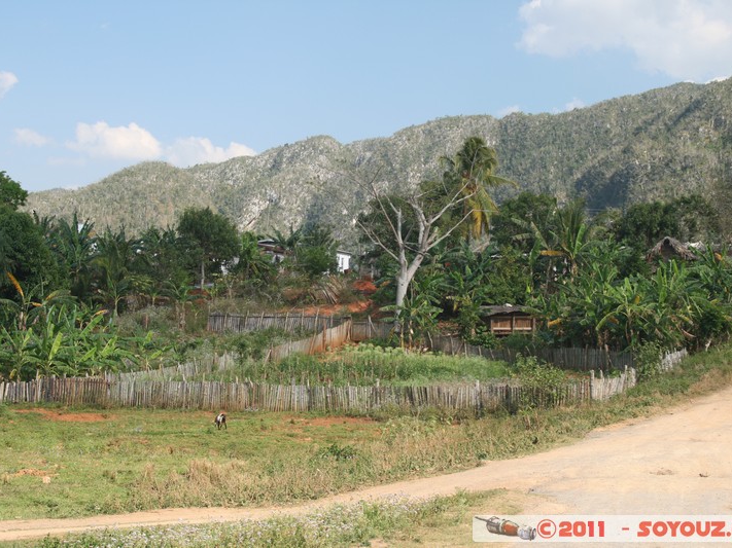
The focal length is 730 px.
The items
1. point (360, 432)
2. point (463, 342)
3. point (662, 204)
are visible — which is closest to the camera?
point (360, 432)

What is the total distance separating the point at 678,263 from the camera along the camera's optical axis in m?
35.2

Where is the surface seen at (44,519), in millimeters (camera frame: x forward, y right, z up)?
(10288, -4491, -3441)

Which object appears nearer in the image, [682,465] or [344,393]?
[682,465]

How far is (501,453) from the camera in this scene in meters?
13.9

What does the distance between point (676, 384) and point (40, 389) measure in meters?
18.4

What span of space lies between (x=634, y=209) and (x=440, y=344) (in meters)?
22.1

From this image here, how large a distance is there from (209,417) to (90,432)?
11.0 ft

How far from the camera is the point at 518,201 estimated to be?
49179 mm

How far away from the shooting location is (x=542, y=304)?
3037cm

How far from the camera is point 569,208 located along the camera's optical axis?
1393 inches

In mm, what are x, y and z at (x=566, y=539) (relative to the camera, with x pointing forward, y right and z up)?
(8695, 2396, -3170)

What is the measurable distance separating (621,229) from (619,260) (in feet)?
35.7

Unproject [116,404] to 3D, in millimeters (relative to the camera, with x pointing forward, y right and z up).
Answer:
(21914, -7429, -3900)

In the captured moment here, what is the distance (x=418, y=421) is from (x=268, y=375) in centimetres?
758

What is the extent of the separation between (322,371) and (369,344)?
228 inches

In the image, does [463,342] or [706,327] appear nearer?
[706,327]

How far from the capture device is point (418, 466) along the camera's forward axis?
43.0 feet

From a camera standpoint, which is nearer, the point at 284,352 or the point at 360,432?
the point at 360,432

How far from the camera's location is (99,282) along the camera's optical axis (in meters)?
40.9

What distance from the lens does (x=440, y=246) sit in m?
43.8

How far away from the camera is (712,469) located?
39.6ft

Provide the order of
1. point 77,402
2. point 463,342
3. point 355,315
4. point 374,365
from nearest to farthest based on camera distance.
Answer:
point 77,402 → point 374,365 → point 463,342 → point 355,315
